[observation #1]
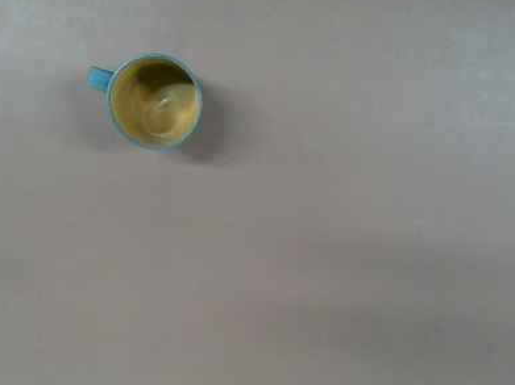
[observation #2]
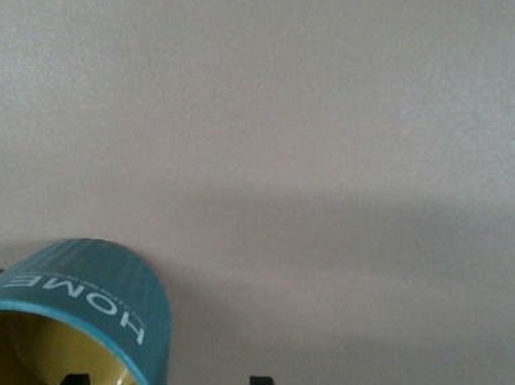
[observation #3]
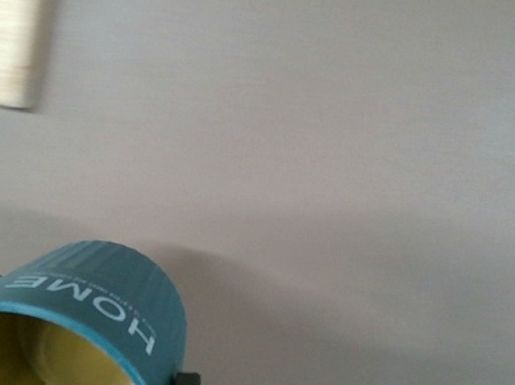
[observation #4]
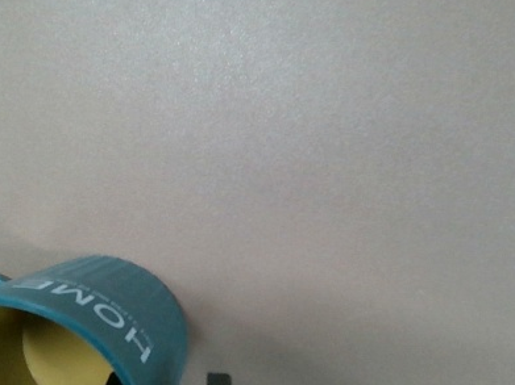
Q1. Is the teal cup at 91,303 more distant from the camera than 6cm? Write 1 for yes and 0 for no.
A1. 1

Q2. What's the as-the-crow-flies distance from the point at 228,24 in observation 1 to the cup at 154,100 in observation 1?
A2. Estimated: 10.8cm.

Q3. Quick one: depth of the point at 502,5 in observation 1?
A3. Depth: 54.1cm.

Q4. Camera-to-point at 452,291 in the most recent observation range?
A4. Its depth is about 22.1cm.

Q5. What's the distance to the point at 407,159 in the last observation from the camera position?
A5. Around 22.0cm.

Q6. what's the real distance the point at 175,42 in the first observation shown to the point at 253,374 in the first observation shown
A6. They're about 38.3cm apart.

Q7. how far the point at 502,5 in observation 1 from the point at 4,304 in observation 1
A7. Approximately 62.2cm.

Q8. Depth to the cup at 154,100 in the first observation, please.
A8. I'd estimate 53.2cm.

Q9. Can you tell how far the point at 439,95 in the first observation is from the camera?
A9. The depth is 55.2cm.

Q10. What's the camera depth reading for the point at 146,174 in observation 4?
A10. About 21.8cm from the camera.

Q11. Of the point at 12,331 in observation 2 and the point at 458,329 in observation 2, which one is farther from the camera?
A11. That's the point at 458,329 in observation 2.

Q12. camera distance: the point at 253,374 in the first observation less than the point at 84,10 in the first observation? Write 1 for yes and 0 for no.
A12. 0

